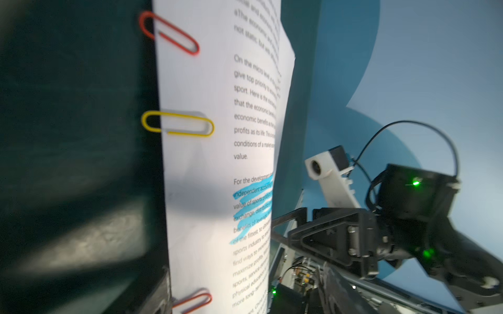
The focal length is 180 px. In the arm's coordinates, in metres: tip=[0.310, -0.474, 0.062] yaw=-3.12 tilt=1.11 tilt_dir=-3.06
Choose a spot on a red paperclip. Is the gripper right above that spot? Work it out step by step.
Red paperclip: at (147, 14)
Where the gripper would land: (210, 253)
Error right in the picture ≈ -0.003 m
Error up in the picture ≈ 0.108 m
Picture right, in the arm's axes = (cos(yaw), sin(yaw)) = (cos(-3.12), sin(-3.12)) = (-1.000, -0.022)
Picture up, in the arm's axes = (-sin(yaw), cos(yaw)) = (0.022, -1.000)
Move = error right × picture right + error up × picture up = -0.003 × (-1.000, -0.022) + 0.108 × (0.022, -1.000) = (0.005, -0.108) m
New position = tip + move = (0.310, -0.474) + (0.005, -0.108) = (0.315, -0.582) m
Length of the move = √(0.005² + (-0.108)²) = 0.108 m
Lined up (within 0.02 m)? 0.108 ≥ 0.02, so no
